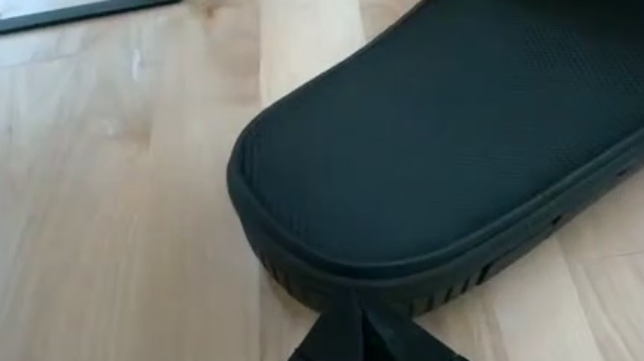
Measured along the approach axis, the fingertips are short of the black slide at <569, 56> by 0.071m.
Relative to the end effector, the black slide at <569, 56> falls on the right.
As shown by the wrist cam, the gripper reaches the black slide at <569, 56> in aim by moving up.
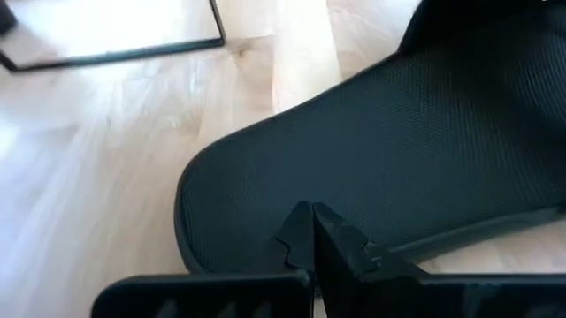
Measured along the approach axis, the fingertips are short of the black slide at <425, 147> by 0.028m.
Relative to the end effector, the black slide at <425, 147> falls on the right.
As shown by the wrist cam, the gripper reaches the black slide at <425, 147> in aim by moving up.
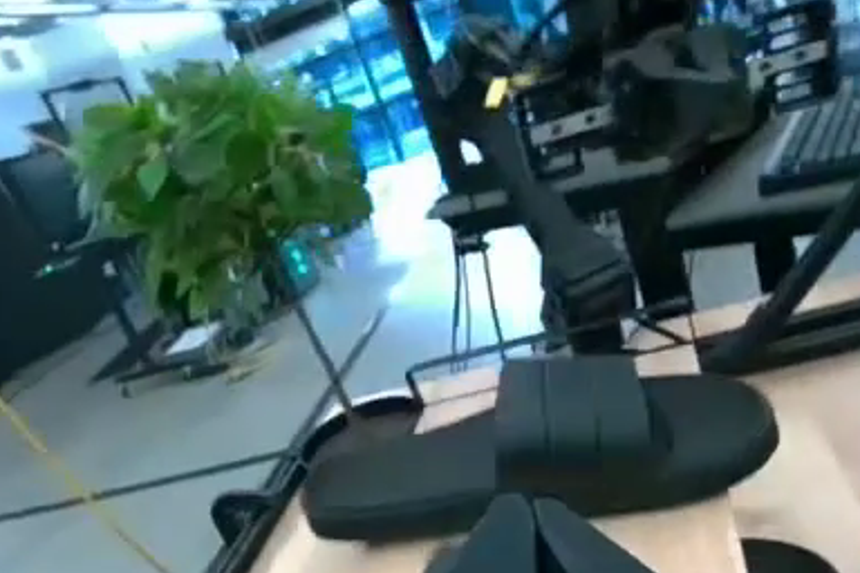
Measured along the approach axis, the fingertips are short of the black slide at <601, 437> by 0.223m.
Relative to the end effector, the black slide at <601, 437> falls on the right.
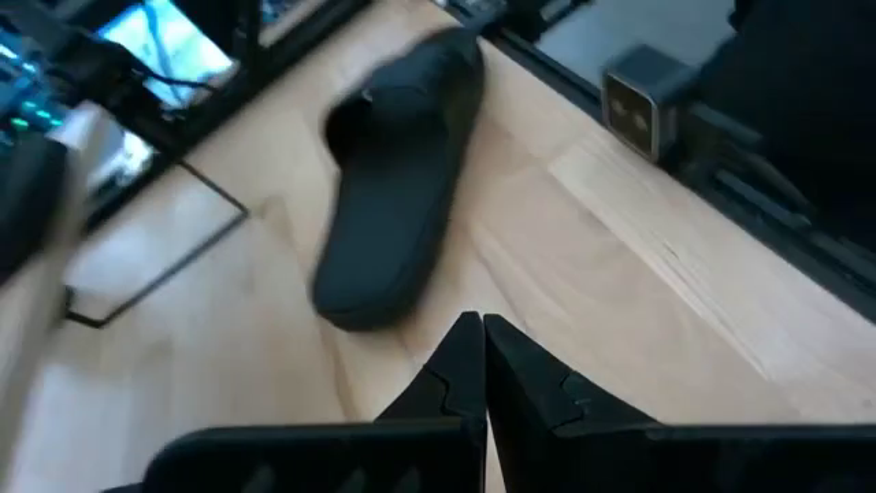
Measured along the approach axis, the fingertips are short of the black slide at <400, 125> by 0.258m.
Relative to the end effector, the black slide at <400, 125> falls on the left.
